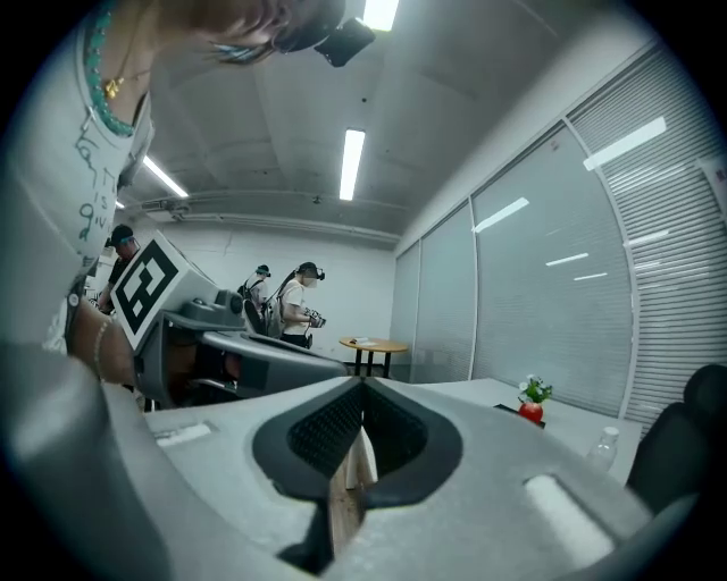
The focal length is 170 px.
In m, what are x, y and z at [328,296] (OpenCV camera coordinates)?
(-0.716, 0.059, 3.437)

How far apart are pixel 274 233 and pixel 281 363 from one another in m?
4.17

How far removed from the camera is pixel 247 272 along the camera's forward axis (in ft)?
10.90

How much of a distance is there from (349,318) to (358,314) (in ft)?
0.64

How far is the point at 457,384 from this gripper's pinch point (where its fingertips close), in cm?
114.9

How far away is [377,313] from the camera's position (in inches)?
137.07

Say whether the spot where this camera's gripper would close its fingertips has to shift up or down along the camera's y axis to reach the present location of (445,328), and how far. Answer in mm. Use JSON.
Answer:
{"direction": "down", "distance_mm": 322}

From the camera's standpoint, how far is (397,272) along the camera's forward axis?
3514mm

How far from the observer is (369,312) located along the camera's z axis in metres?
3.47

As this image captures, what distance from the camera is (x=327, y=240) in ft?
11.76

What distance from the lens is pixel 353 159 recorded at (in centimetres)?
174.5

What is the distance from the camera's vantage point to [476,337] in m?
1.27

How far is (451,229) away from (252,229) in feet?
13.23

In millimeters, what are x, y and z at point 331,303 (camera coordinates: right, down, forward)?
(-667, 197, 3425)

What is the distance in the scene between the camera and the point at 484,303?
1.24 meters

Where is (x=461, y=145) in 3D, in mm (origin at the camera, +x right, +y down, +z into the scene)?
(1186, -1803, 1525)

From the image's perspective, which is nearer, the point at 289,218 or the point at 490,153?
the point at 490,153

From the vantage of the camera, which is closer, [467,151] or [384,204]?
[467,151]

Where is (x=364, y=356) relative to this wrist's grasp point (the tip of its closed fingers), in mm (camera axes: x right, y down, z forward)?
(7, 1187, 3141)

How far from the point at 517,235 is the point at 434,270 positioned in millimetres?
1172

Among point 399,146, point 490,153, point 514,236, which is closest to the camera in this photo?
point 514,236

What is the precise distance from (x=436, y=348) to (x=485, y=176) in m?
1.86

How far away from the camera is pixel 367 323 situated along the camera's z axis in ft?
11.28

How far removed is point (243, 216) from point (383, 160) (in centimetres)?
299.4

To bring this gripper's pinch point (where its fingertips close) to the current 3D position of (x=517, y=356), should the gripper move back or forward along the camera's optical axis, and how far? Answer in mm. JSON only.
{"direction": "forward", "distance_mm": 756}

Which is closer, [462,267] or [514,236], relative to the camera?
[514,236]

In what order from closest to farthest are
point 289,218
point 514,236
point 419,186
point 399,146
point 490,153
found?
point 514,236
point 490,153
point 399,146
point 419,186
point 289,218
